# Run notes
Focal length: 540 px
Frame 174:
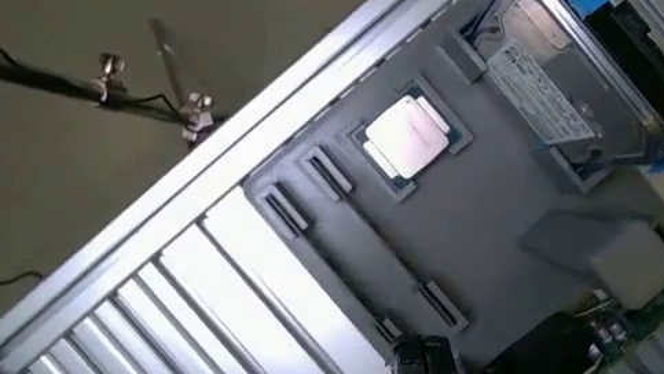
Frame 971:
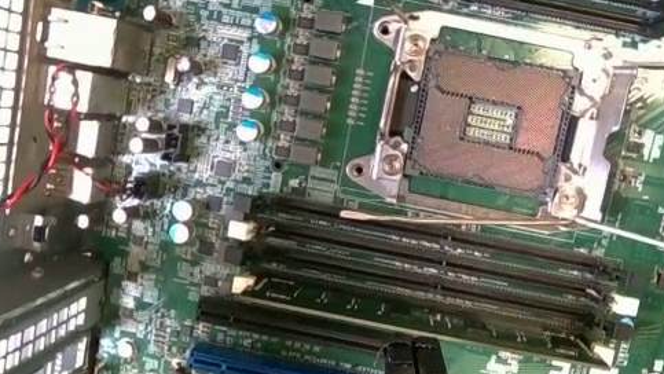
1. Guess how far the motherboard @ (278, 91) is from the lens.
Somewhere near 21.4cm.
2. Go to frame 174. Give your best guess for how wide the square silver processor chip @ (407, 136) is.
Around 4.8cm across.
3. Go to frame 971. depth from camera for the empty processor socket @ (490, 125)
Approximately 21.1cm.
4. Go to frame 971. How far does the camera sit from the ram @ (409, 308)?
I'd say 20.9cm.
